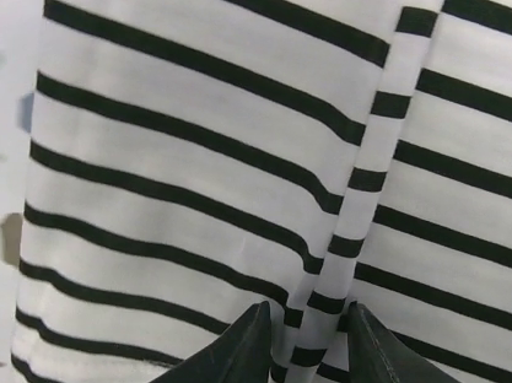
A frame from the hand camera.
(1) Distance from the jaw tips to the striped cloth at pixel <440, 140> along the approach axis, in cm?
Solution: 2.2cm.
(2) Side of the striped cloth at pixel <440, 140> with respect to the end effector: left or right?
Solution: Right.
